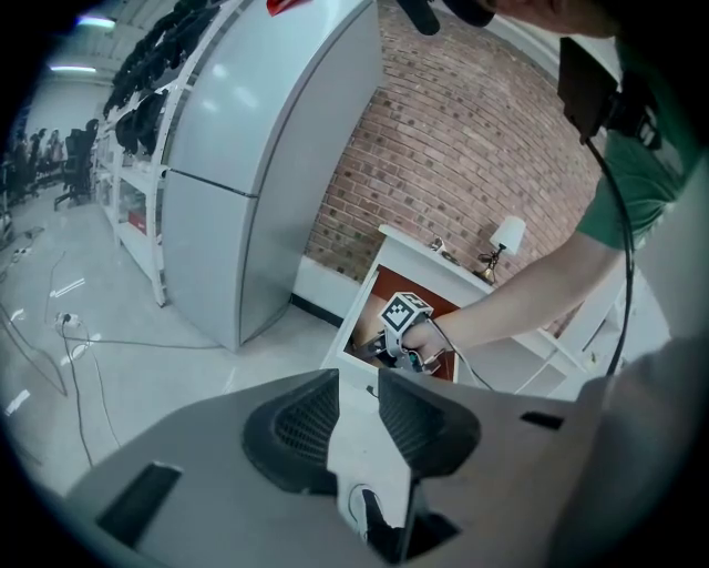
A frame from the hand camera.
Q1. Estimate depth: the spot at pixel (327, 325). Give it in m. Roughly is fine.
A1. ~1.11 m

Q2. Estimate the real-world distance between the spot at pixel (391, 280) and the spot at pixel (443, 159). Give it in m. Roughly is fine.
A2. ~0.78 m

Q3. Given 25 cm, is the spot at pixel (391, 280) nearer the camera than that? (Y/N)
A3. N

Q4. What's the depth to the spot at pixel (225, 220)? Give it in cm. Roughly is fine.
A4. ~39 cm

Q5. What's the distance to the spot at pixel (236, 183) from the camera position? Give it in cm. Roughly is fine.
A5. ~35 cm

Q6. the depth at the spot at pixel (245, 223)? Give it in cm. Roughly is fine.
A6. ~40 cm

